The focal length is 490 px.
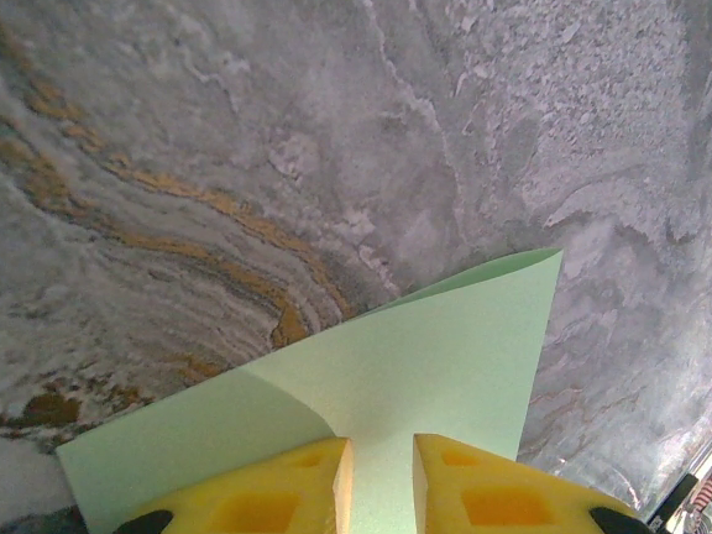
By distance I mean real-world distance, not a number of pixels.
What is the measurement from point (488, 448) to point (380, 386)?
56mm

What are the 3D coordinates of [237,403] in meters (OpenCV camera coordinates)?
(-0.017, 0.020, 0.071)

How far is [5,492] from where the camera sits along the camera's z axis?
5.5 centimetres

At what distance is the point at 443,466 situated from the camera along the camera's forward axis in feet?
0.243

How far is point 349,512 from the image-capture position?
0.096m

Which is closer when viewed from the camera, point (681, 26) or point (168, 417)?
point (168, 417)

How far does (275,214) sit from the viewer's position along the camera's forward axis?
0.065 meters

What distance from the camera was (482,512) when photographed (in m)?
0.070

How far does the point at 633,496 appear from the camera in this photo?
11.90 inches

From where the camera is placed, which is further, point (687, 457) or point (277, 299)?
point (687, 457)

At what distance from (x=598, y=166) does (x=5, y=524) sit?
0.129m

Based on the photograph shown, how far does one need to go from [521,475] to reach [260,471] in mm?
39

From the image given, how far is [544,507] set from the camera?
63 mm

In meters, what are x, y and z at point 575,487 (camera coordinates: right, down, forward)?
(0.031, 0.031, 0.066)

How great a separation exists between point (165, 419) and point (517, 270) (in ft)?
0.249

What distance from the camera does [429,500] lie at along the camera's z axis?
0.066 meters

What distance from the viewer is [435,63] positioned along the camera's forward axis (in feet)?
0.239

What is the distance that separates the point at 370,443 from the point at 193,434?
3.8 centimetres

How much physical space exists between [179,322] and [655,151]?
0.448 feet

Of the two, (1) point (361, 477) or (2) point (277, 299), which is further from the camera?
(1) point (361, 477)

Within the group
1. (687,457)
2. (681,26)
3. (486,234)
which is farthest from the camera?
(687,457)

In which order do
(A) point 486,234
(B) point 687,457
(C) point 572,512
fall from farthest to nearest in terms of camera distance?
1. (B) point 687,457
2. (A) point 486,234
3. (C) point 572,512

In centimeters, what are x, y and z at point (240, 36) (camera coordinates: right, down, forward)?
(-1.3, -2.5, 5.4)
